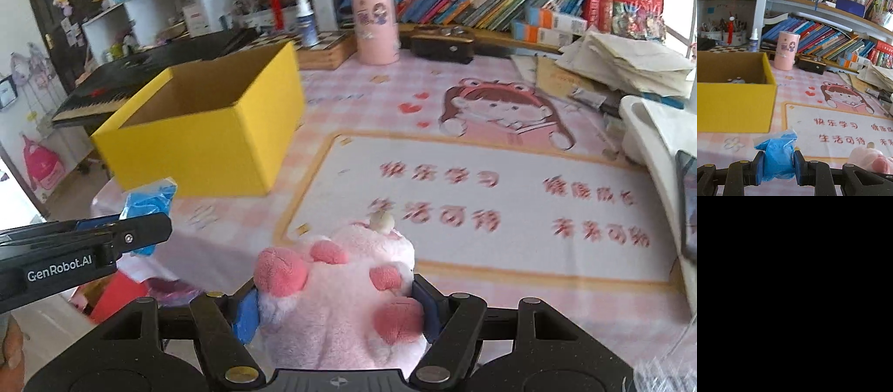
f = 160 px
Which is nearest the camera out of the blue crinkled plastic packet near <777, 158> and the spot at <806, 129>?
Answer: The blue crinkled plastic packet near <777, 158>.
How far off is the spot at <879, 69> from whoever took this picture, in centimetres?
Answer: Approx. 75.7cm.
What's the camera's distance to the spot at <830, 117>, in centimetres?
Answer: Approx. 45.7cm.
Depth estimate for the spot at <794, 19>, please. I need it in centimetres.
Answer: Approx. 77.3cm.
Which is nearer to the camera, would you say: the spot at <846, 188> or the spot at <749, 12>?
Answer: The spot at <846, 188>.
Find the distance between the spot at <703, 126> and the camera. I need it in centimetres.
Answer: Approx. 28.9cm.
Determine the distance from the spot at <846, 188> to the spot at <830, 117>. I need it in centimetres.
Answer: Approx. 38.8cm.
